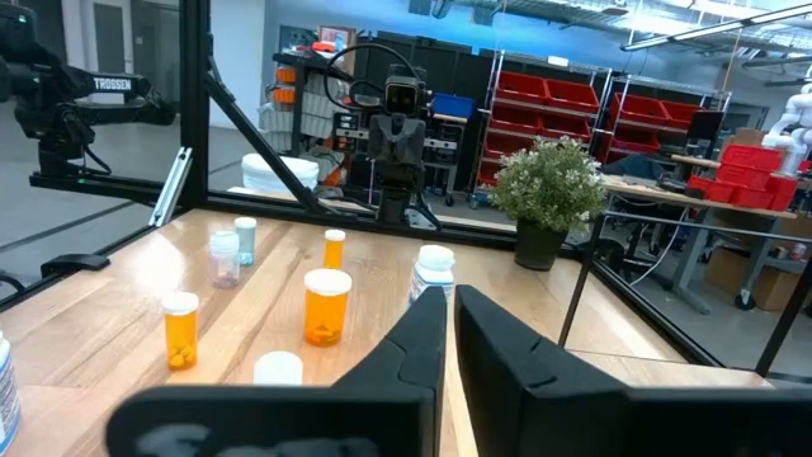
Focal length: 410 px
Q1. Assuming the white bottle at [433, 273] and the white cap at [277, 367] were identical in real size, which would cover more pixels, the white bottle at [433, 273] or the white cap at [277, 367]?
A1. the white cap

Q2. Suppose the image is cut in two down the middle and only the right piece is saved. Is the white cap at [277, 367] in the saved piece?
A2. no

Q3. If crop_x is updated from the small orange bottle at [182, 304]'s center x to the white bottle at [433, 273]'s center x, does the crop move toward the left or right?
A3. right

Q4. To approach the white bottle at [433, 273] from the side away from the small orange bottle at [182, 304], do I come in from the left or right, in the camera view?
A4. right

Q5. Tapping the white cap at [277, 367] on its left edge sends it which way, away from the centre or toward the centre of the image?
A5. toward the centre

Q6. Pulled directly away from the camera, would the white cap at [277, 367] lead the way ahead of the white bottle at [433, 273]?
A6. no

